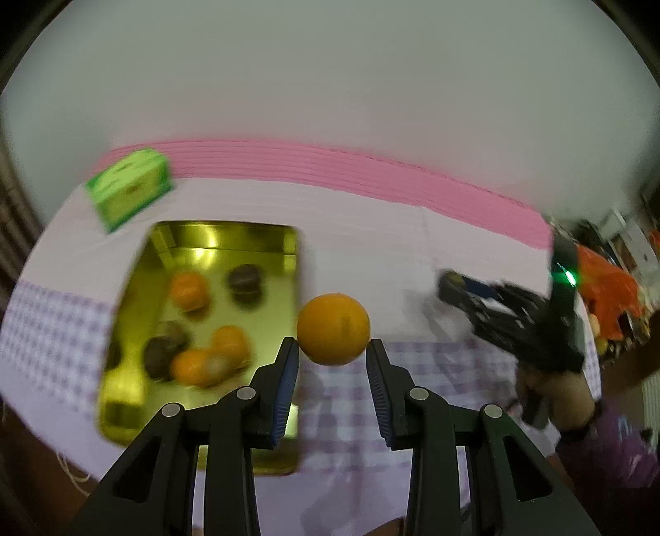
The green box located at (130, 187) is how far from the camera (millimeters)?
roughly 286 millimetres

For point (204, 144) and the gold tin located at (231, 235), whose distance to the camera is larger?
point (204, 144)

Checking: how far is point (245, 288) from my camera right now (millimeters)?
roughly 265 millimetres

i need the depth for point (145, 180)
In millimeters, please.
roughly 305 millimetres

Is point (464, 389) more remote from the camera than point (512, 175)? (yes/no)
no

Would point (196, 236) be farther from the viewpoint than point (231, 91)? (yes/no)
no

